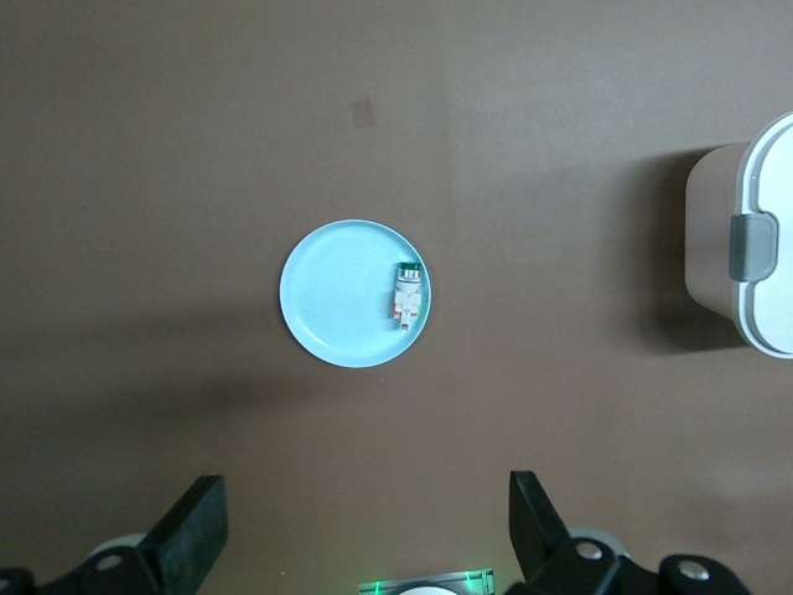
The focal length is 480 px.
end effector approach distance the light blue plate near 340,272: 43.4 centimeters.
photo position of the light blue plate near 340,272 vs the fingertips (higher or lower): Higher.
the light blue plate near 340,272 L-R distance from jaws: Left 6.4 centimeters.
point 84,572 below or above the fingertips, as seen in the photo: Below.
